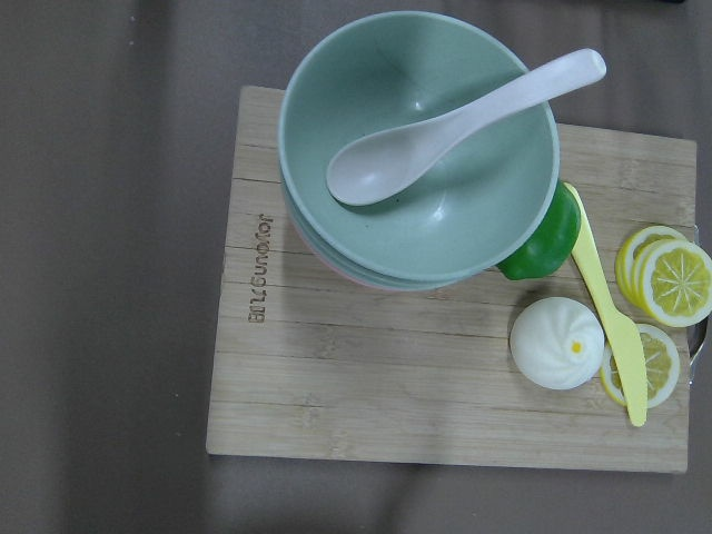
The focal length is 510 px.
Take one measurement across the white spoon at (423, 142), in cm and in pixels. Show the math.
True size ≈ 14.9 cm
Endpoints: (329, 190), (599, 55)
Size in pixels = √((599 - 329)² + (190 - 55)²) = 302 px
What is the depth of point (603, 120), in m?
0.380
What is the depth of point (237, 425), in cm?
33.0
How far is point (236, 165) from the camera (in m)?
0.340
